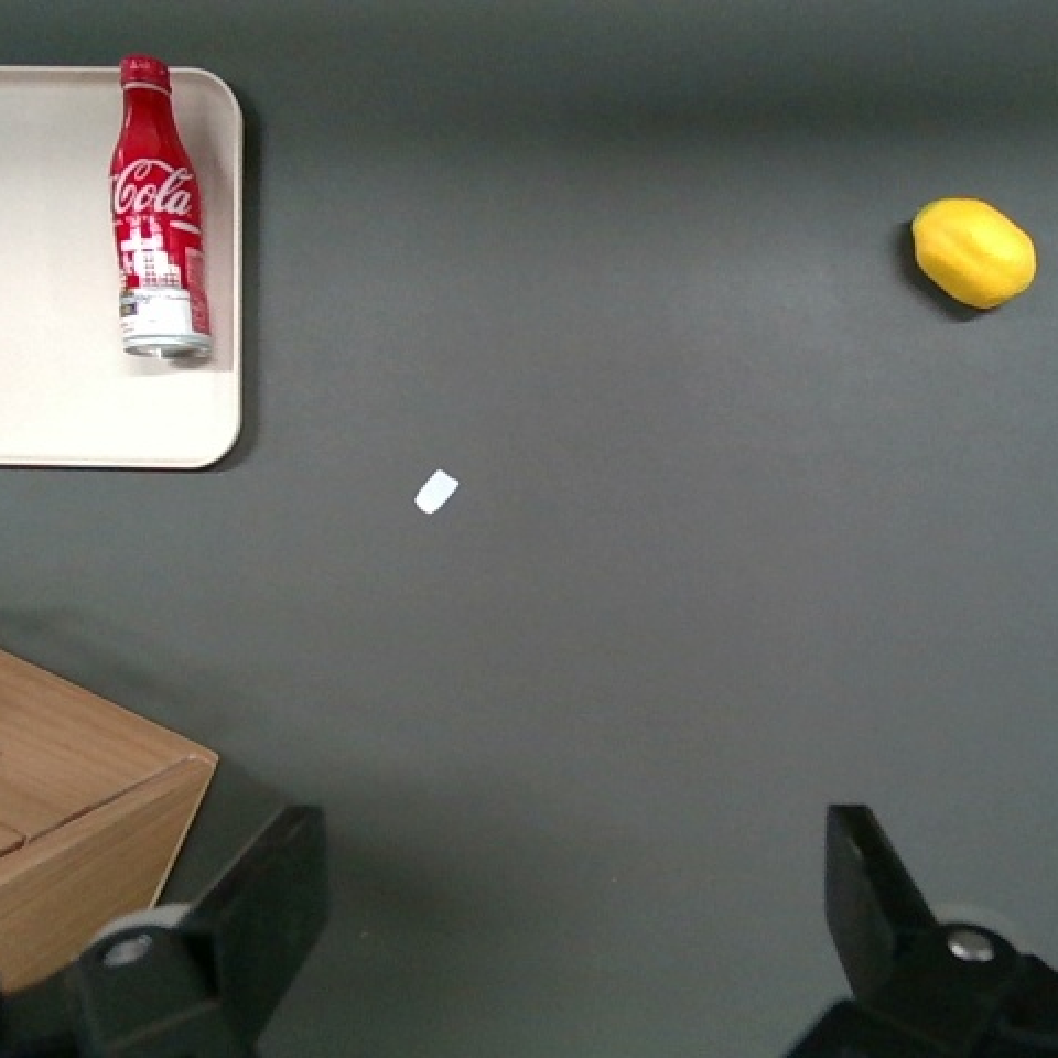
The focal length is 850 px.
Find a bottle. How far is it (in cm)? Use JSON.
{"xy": [155, 203], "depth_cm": 53.2}
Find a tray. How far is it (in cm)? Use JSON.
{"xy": [16, 285], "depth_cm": 57.9}
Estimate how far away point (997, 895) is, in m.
0.574
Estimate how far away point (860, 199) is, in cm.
56.6
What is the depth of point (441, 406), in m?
0.576
